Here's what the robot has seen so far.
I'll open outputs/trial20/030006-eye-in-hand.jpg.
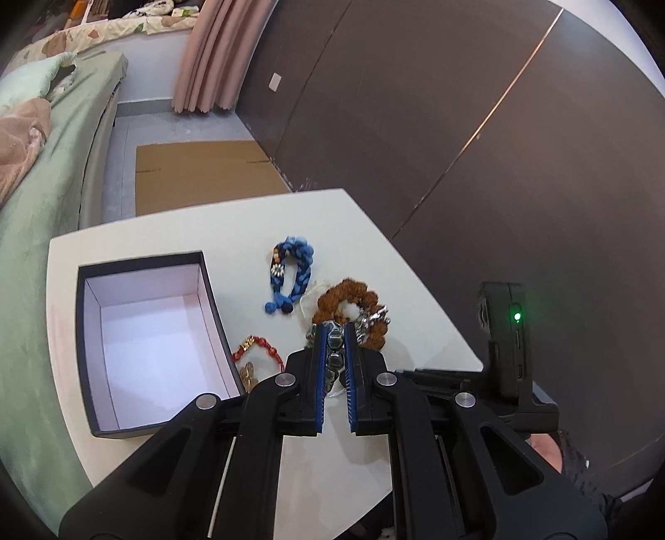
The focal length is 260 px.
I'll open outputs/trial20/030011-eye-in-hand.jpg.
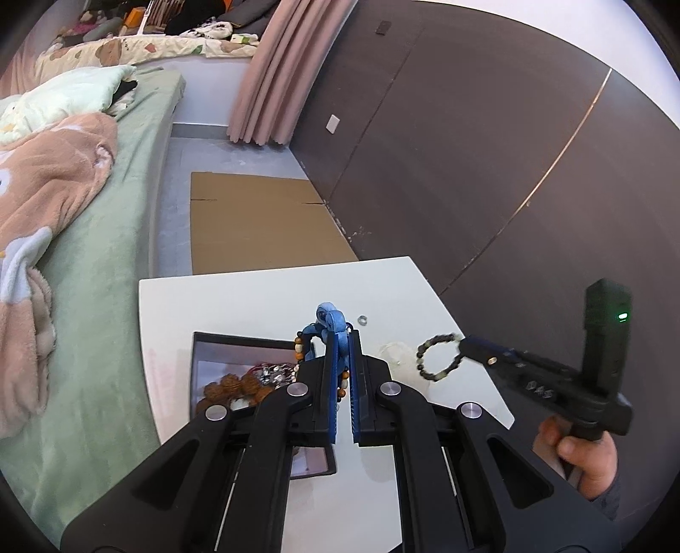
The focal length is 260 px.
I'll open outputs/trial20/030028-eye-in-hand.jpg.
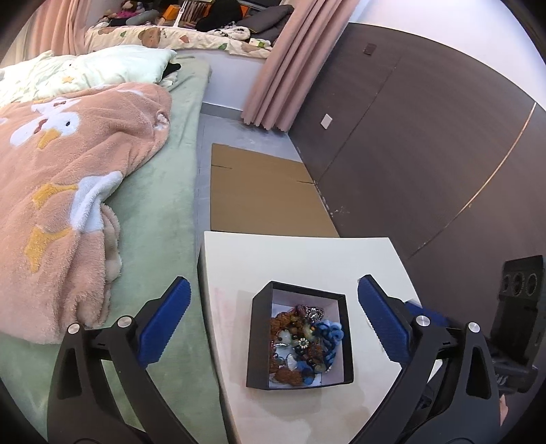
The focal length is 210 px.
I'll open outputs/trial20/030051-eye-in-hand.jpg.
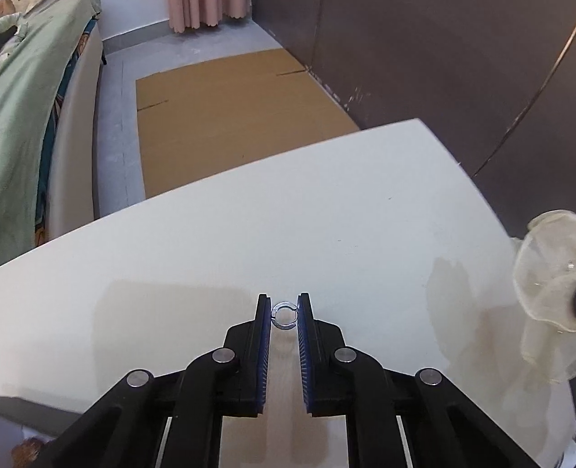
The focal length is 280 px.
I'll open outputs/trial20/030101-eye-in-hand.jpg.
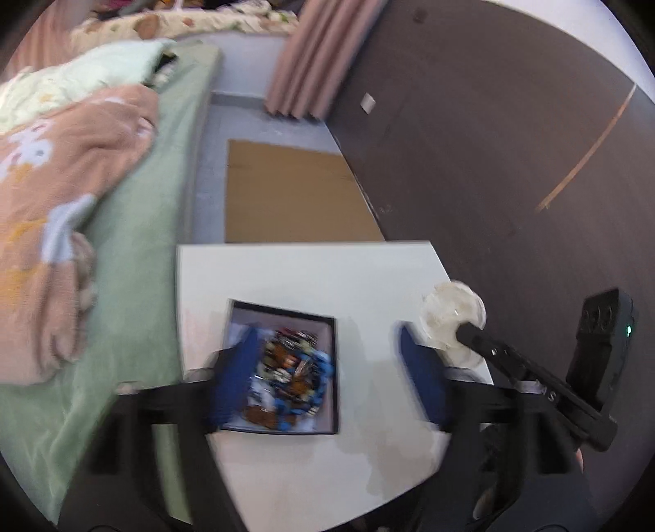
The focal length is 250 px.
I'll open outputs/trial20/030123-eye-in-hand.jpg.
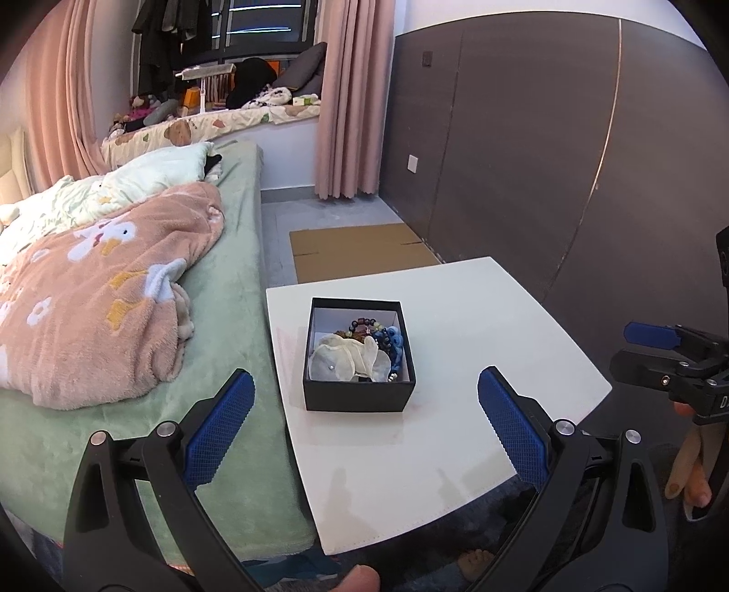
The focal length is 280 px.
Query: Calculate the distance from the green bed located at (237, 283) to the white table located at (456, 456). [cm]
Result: Estimated: 40.3 cm.
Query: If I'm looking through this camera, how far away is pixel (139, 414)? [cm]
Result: I'd estimate 22.4 cm.
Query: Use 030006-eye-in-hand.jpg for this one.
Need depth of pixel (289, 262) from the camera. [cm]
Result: Depth: 28.6 cm.
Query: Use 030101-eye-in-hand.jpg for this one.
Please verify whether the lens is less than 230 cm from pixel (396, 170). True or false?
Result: true
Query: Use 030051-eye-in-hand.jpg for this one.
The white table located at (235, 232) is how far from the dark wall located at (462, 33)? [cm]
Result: ~62.0 cm
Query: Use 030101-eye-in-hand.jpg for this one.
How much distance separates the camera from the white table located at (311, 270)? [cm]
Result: Around 34.1 cm.
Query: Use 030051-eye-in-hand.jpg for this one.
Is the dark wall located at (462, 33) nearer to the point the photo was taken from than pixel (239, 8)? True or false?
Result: true
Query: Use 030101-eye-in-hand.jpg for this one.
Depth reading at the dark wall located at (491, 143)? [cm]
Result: Estimated at 62.8 cm.
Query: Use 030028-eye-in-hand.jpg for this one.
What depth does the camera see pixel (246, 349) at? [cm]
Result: 21.0 cm or so.
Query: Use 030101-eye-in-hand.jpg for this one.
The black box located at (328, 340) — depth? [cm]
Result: I'd estimate 24.1 cm.
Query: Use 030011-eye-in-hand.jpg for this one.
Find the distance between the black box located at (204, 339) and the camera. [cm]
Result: I'd say 18.3 cm.
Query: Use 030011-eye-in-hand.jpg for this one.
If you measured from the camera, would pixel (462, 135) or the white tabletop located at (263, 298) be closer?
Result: The white tabletop located at (263, 298), I think.
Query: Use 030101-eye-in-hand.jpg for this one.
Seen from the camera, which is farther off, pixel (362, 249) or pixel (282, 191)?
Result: I'd go with pixel (282, 191).
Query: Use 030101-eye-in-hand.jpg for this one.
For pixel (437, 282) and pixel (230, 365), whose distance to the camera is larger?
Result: Probably pixel (437, 282).
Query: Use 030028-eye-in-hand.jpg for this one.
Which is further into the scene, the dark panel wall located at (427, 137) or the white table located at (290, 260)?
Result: That would be the dark panel wall.
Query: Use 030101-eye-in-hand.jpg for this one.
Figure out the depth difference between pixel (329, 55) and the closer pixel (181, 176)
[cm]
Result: Around 75.5 cm deeper.
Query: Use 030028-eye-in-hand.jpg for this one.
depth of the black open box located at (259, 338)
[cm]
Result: The camera is 19.1 cm from the black open box located at (259, 338).
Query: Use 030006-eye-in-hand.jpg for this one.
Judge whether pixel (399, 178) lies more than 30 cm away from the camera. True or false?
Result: true
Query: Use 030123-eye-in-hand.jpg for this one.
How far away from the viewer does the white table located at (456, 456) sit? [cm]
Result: It's 24.4 cm away.
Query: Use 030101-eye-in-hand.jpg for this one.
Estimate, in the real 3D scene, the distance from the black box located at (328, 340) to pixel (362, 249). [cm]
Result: I get 19.6 cm.
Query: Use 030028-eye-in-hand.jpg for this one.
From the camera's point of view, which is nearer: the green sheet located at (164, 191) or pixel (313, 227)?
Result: The green sheet located at (164, 191) is in front.
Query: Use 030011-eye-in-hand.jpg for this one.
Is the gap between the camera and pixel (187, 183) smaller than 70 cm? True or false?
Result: false
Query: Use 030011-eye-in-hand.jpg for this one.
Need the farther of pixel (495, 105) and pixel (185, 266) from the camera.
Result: Pixel (185, 266) sits farther back.
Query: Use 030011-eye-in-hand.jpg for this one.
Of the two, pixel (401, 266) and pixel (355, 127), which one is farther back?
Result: Pixel (355, 127), by depth.
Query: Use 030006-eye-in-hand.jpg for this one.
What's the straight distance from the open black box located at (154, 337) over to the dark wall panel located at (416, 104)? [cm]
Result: My estimate is 80.7 cm.
